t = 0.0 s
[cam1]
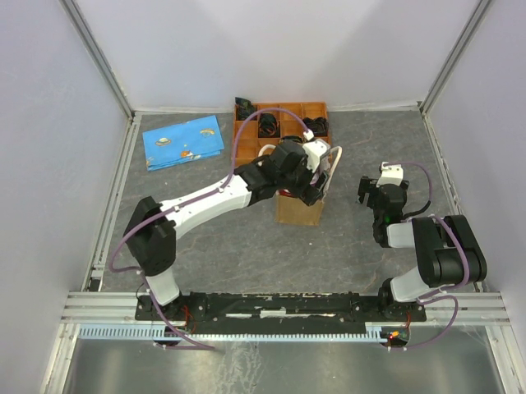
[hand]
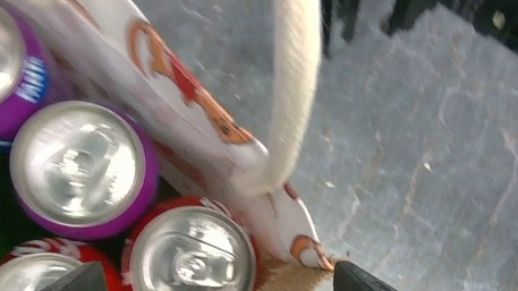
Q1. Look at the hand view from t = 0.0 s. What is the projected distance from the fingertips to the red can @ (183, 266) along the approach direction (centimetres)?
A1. 2.3 cm.

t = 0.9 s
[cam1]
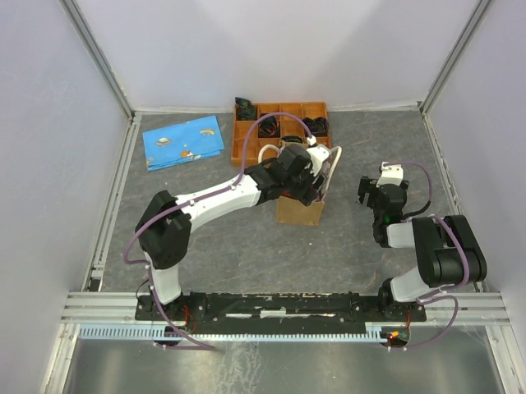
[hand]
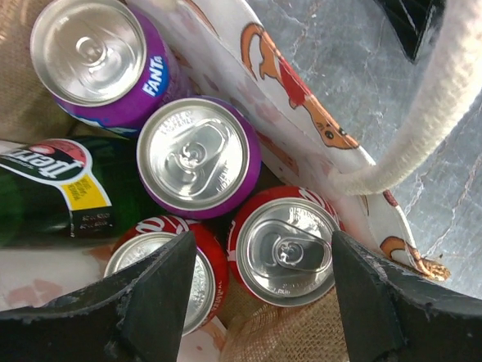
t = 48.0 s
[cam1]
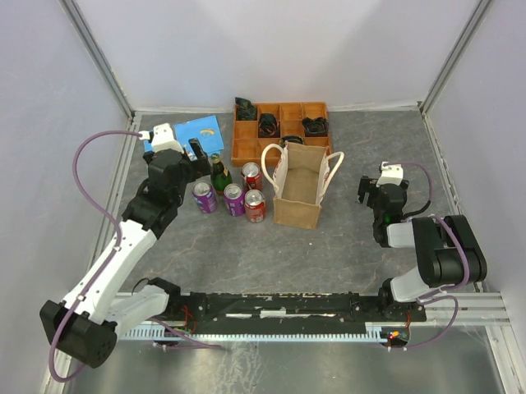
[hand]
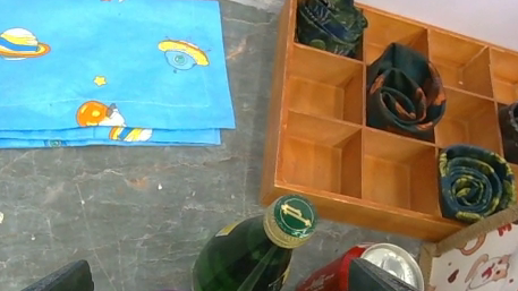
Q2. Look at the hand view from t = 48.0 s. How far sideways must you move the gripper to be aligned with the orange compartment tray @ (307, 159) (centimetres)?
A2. Right 9.3 cm.

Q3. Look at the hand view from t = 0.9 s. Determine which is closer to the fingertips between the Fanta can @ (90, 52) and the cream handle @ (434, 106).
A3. The cream handle.

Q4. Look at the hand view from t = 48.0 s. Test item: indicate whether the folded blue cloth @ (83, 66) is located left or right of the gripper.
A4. Left.

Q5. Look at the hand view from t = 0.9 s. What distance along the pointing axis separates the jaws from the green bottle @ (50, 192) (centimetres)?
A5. 0.7 cm.

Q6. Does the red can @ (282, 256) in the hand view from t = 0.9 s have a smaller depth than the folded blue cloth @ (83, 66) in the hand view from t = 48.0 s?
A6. Yes.

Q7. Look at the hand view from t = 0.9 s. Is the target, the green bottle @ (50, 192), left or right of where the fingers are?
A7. Left.

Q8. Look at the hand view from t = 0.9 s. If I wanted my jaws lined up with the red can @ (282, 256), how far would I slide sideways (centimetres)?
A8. Right 1.0 cm.

